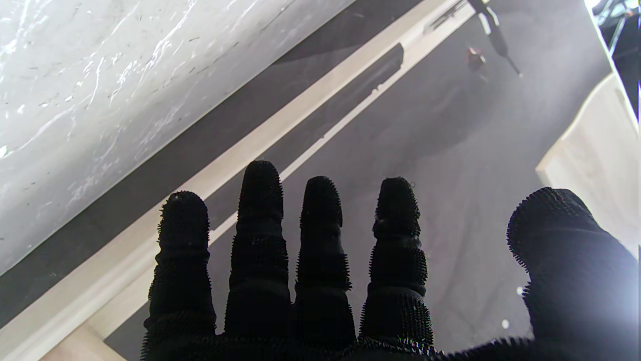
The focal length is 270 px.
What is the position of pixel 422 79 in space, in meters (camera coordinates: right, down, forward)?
(0.234, -0.228, 0.601)

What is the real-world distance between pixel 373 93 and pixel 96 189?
1.607 feet

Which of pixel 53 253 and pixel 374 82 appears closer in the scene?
pixel 53 253

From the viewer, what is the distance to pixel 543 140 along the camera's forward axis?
0.718 meters

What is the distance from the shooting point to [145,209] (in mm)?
402

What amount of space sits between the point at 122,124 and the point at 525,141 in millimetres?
844

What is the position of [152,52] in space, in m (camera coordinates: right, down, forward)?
(-0.131, -0.104, 0.217)

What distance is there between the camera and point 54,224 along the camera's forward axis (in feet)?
1.119

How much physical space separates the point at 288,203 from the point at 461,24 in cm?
59.4

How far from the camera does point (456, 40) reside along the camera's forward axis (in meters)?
0.640

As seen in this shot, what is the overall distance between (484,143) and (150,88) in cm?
67.9

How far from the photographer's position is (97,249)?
37.7cm

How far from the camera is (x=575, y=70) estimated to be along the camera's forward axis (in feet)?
2.563

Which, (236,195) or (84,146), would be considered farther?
(236,195)

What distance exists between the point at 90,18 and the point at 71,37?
1.5cm

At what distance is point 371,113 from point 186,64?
0.372 metres

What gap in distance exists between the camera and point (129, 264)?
0.389 metres

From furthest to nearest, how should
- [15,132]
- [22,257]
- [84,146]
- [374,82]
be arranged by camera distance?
[374,82]
[22,257]
[84,146]
[15,132]

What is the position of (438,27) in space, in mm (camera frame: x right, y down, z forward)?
(279, -357, 622)

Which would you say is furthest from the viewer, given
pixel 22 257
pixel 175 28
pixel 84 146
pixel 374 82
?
pixel 374 82

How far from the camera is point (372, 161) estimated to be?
549 millimetres

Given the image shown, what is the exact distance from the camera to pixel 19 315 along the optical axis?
1.097 feet

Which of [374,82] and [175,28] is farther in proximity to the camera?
[374,82]
